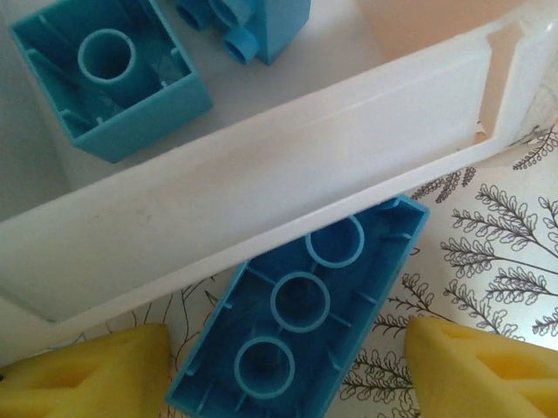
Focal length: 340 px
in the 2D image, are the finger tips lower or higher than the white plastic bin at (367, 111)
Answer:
lower
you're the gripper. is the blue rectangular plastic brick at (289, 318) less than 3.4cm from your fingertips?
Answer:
yes
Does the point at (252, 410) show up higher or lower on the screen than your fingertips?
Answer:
lower
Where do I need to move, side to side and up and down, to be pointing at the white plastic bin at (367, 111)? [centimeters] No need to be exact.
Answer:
1cm right, 6cm up
